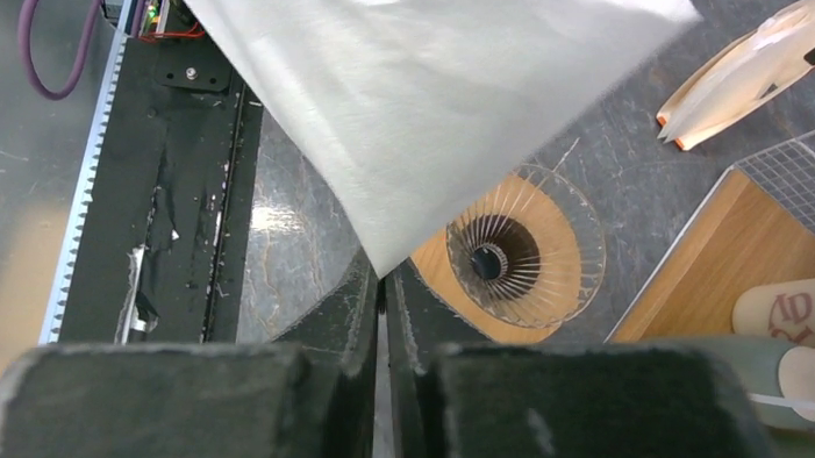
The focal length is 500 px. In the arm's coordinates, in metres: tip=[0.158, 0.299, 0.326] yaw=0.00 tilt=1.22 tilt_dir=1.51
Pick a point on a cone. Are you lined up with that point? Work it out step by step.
Cone: at (421, 66)
Where the gripper would land if it went straight down: (381, 254)
Error right in the picture ~ -0.005 m (measured in the arm's xy plane; from this camera angle, the point appears right of the landing spot)
Error up in the picture ~ 0.015 m
Picture right, in the arm's axes = (cos(yaw), sin(yaw)) = (cos(0.00), sin(0.00)) = (1.000, 0.000)
Picture up, in the arm's axes = (-sin(yaw), cos(yaw)) = (0.000, 1.000)
Move = error right * picture right + error up * picture up = -0.005 * (1.000, 0.000) + 0.015 * (0.000, 1.000) = (-0.005, 0.015) m
Goal = tip + move = (0.158, 0.299) + (-0.005, 0.015) = (0.153, 0.314) m
Distance to move = sqrt((-0.005)**2 + 0.015**2) = 0.016 m
Lined up (within 0.02 m)? 0.016 < 0.02, so yes
